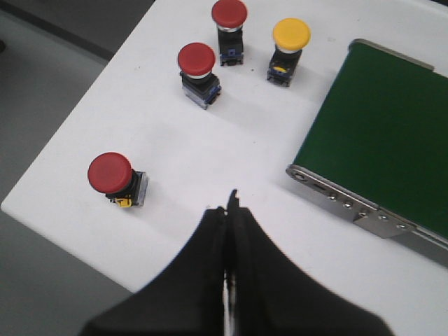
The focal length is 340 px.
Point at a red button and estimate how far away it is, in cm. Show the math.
Pixel: (109, 174)
Edge pixels: (89, 179), (130, 166)
Apparent size = sqrt((130 - 89)^2 + (179 - 166)^2) = 43 px
True size ≈ 3.7 cm
Depth = focal length * true size / apparent size = 340 * 3.7 / 43 = 29.3 cm
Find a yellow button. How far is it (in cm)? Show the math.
Pixel: (291, 33)
Edge pixels: (273, 34), (310, 34)
Apparent size = 310 - 273 = 37 px
True size ≈ 3.7 cm
Depth = focal length * true size / apparent size = 340 * 3.7 / 37 = 34.0 cm
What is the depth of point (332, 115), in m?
0.323
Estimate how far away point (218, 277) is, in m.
0.082
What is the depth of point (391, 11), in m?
0.446
